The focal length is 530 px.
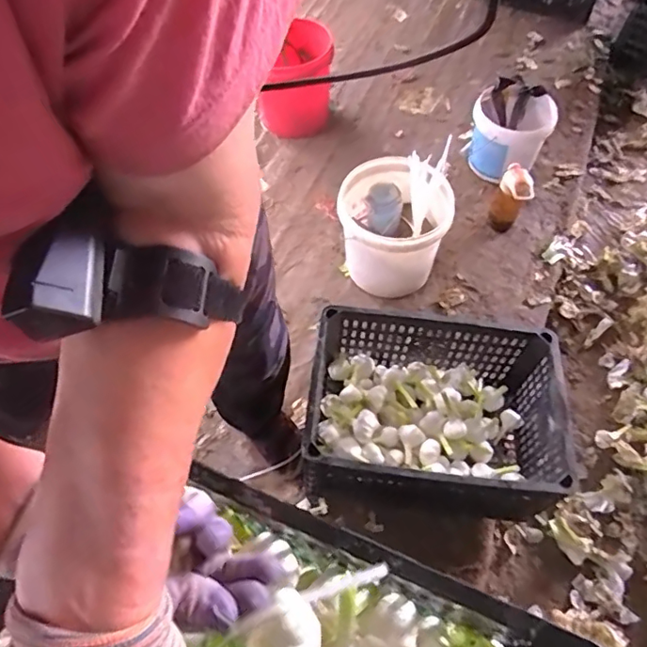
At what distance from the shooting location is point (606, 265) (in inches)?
52.99

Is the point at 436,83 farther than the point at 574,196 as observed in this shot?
Yes

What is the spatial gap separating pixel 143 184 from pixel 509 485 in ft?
2.518

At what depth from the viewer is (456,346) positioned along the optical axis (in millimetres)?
1026

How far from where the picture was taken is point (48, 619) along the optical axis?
0.246 meters

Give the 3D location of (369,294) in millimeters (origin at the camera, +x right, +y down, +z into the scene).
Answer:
(109, -71, 1264)

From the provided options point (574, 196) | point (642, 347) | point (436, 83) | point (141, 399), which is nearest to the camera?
point (141, 399)

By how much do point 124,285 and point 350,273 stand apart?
41.36 inches

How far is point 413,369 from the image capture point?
3.575 feet

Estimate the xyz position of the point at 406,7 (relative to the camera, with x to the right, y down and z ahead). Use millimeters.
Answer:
(282, -1071, 1743)

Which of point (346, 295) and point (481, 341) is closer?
point (481, 341)

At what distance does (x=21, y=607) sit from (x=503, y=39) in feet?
6.089

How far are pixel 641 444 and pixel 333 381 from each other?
2.188 feet

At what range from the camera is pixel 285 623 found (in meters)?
0.351

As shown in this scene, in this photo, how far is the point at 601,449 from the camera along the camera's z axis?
116.4cm

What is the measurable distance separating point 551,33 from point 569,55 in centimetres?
10.9

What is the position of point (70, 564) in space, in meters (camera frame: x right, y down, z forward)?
(-0.115, 0.109, 0.249)

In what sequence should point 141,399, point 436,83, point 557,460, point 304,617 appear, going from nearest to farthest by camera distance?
point 141,399
point 304,617
point 557,460
point 436,83

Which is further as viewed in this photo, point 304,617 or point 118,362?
point 304,617

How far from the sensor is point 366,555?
37.8cm

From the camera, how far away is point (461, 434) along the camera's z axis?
1.007 m

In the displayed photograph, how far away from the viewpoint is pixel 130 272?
0.821ft

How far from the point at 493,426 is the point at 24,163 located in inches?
39.10
